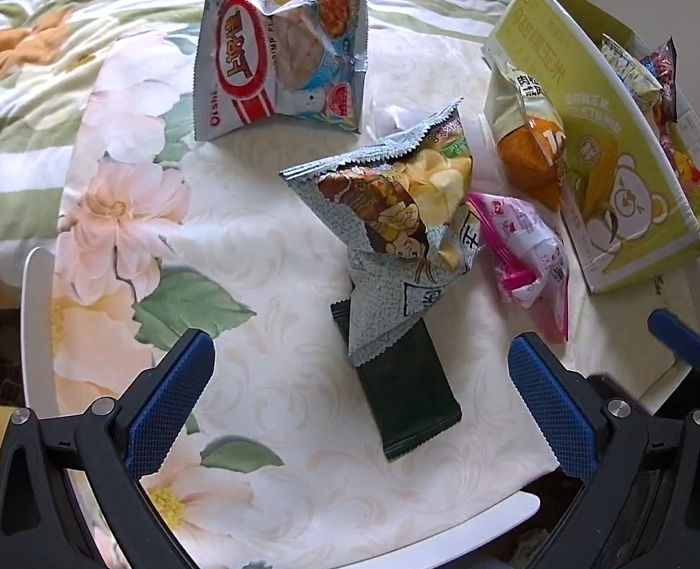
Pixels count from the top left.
Does the photo show a flat dark green packet?
Yes
Depth to the crinkled grey chip bag, please. Answer in centimetres. (Use "None" if it's out of view.)
15.4 centimetres
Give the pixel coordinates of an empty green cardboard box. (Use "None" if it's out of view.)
None
